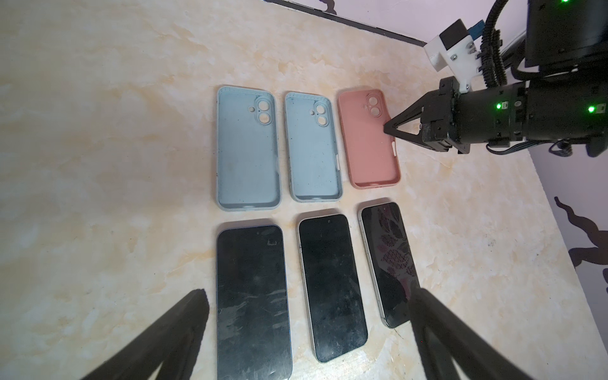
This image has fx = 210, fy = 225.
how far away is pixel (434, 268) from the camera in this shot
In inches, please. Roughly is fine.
13
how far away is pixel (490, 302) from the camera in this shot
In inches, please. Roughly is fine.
14
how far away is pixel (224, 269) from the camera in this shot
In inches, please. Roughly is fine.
9
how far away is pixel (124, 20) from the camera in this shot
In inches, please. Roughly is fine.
10
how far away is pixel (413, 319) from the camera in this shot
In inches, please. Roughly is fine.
4
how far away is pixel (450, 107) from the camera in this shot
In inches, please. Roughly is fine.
9
